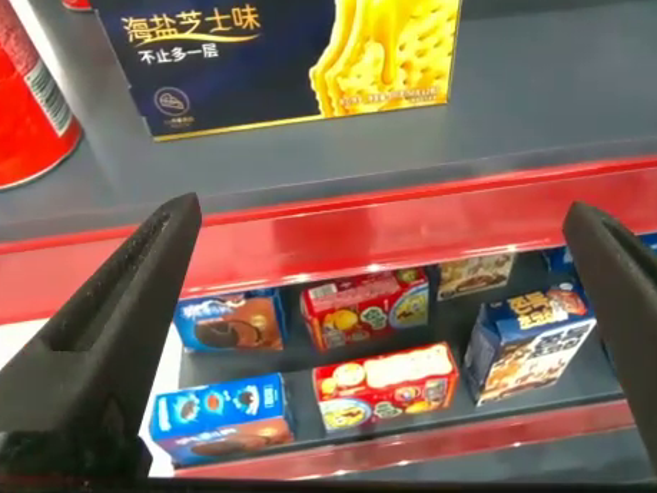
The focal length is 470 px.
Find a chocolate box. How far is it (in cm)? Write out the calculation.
Position in the image: (381, 387)
Endpoints: (318, 401), (457, 373)
Size in the image = √((457 - 318)² + (401 - 373)²) = 142 px
Actual size ≈ 14.0 cm
Depth = focal length × actual size / size in the image = 470 × 14.0 / 142 = 46.3 cm
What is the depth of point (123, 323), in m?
0.083
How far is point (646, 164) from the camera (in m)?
0.217
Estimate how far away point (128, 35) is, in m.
0.191
